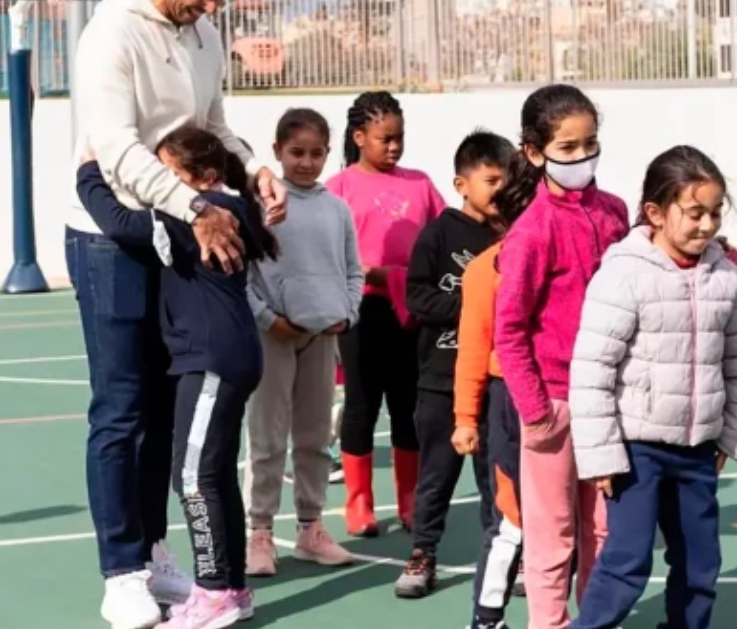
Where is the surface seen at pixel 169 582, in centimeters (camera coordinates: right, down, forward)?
(-63, 85, 673)

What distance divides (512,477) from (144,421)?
1.18 metres

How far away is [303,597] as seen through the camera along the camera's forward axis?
6.83 metres

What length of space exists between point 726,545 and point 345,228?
1.76 metres

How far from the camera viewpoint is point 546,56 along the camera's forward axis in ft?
77.9

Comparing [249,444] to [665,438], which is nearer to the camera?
[665,438]

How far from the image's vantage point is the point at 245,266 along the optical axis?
635 centimetres

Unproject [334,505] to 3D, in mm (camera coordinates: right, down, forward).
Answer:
(-137, 764, 8474)

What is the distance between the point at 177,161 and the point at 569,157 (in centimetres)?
125

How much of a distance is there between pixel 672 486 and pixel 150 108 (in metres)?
1.95

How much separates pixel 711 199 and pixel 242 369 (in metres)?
1.63

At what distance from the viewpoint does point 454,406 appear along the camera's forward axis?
6458 mm

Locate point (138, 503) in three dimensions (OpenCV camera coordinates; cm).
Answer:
(-70, 58, 645)

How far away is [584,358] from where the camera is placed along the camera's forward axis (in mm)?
5345

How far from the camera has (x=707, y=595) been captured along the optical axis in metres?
5.52

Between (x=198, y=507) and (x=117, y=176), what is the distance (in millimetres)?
1007

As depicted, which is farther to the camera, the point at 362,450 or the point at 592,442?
the point at 362,450

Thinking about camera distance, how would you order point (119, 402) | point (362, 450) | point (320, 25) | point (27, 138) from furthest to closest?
point (320, 25), point (27, 138), point (362, 450), point (119, 402)

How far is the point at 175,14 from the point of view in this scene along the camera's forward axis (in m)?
6.31

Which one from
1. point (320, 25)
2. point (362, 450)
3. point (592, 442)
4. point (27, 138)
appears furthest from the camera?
point (320, 25)

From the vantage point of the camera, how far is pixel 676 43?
24151mm

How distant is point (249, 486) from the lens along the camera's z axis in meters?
7.33

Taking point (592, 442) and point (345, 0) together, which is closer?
point (592, 442)
